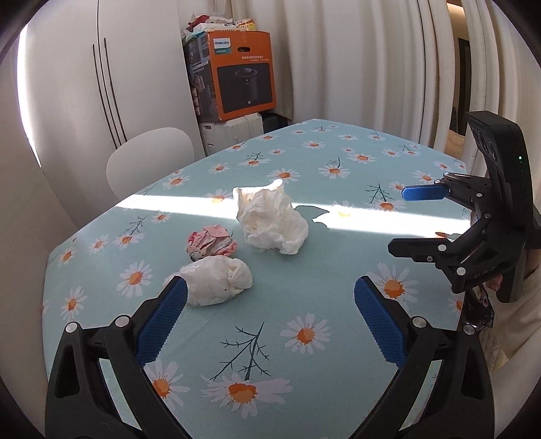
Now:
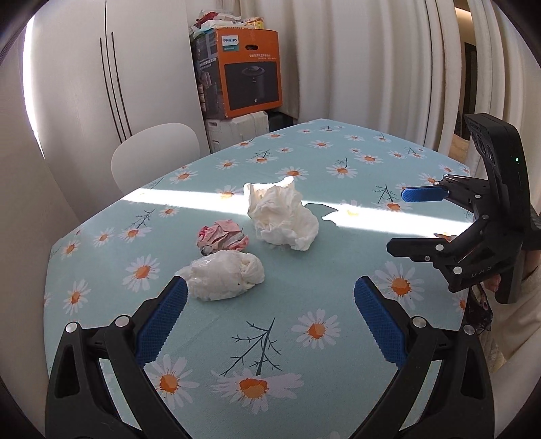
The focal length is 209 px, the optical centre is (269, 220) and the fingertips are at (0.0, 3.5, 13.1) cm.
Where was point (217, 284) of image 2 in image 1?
[205, 290]
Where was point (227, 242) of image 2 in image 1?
[215, 248]
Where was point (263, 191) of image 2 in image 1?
[252, 195]
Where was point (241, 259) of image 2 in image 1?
[228, 265]
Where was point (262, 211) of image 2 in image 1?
[250, 215]
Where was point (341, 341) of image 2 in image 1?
[331, 346]
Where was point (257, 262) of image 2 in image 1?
[243, 267]
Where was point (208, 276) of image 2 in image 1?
[196, 282]
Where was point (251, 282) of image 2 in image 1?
[239, 288]
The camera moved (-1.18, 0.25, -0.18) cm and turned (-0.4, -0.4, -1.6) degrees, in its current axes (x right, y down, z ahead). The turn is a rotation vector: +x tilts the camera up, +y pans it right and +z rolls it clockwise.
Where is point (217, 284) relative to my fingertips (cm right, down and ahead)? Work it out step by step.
Same point in image 1: (205, 290)
Lens distortion: too large to triangulate
Estimated depth ~ 17.5 cm
Right of the camera ~ -4.6 cm
Down from the camera ~ 5.7 cm
From the fingertips = (right, down, depth) - fingertips = (-4.6, 5.7, 17.5) - (0.0, 3.5, 13.1) = (-4.6, 2.2, 4.4) cm
Between the fingers? no
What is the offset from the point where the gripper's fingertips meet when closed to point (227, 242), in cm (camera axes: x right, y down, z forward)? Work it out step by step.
Same point in image 1: (215, 248)
Lens distortion: too large to triangulate
Estimated depth ~ 21.6 cm
Right of the camera ~ -4.5 cm
Down from the camera ~ 2.4 cm
From the fingertips = (right, down, depth) - fingertips = (-4.5, 2.4, 21.6) - (0.0, 3.5, 13.1) = (-4.5, -1.1, 8.5) cm
Between the fingers? no
